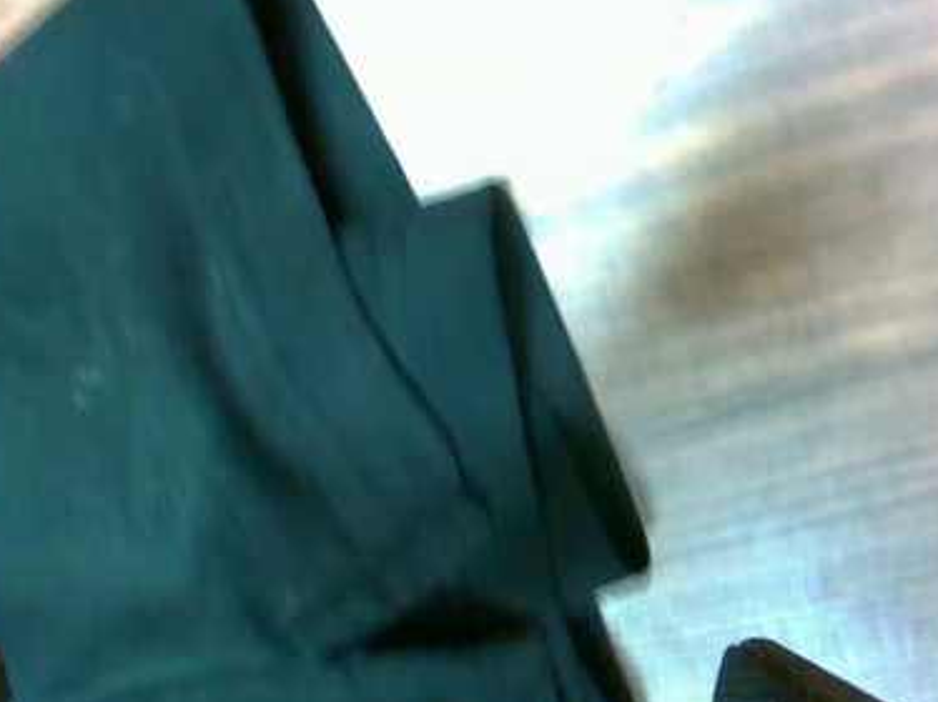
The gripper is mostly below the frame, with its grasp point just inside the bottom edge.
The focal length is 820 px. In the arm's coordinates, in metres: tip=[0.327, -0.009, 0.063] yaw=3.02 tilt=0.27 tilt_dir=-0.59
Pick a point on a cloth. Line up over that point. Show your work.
Cloth: at (119, 397)
Spot straight below the gripper: (449, 451)
Offset right in the image ≈ -0.074 m
Offset up in the image ≈ 0.005 m
Image right, in the arm's axes = (cos(yaw), sin(yaw)) = (cos(3.02), sin(3.02)) = (-0.993, 0.121)
Image up, in the arm's axes = (-sin(yaw), cos(yaw)) = (-0.121, -0.993)
Move = offset right × image right + offset up × image up = -0.074 × (-0.993, 0.121) + 0.005 × (-0.121, -0.993) = (0.073, -0.014) m
New position = tip + move = (0.327, -0.009) + (0.073, -0.014) = (0.400, -0.023) m
Length of the move = √(0.073² + (-0.014)²) = 0.074 m
Lined up before moving (within 0.02 m)? 0.074 ≥ 0.02, so no
